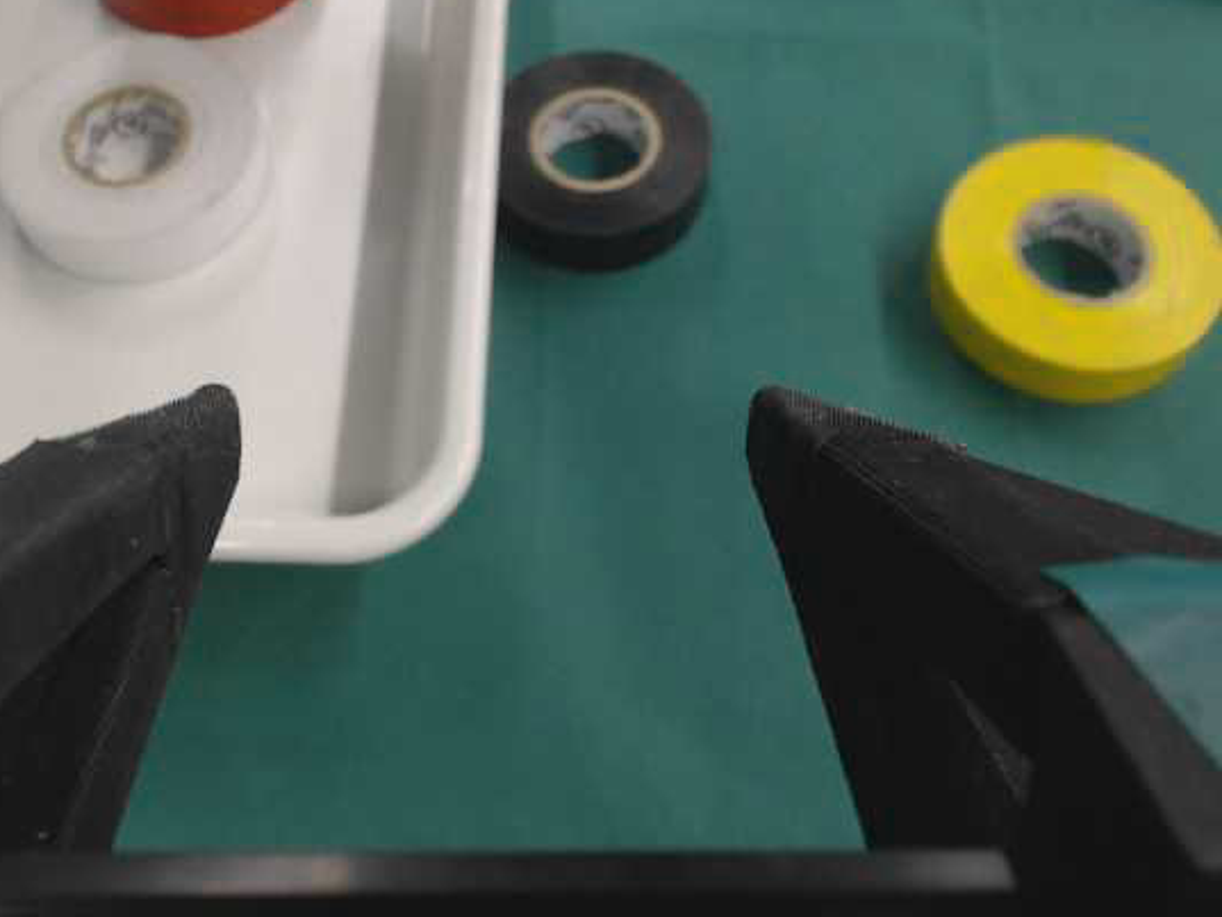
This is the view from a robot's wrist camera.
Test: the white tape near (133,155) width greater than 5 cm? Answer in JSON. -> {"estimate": true}
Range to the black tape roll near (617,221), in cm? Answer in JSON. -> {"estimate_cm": 40.0}
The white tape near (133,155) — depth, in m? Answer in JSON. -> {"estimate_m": 0.430}
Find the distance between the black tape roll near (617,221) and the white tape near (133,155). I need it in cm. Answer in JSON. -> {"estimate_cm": 14.6}
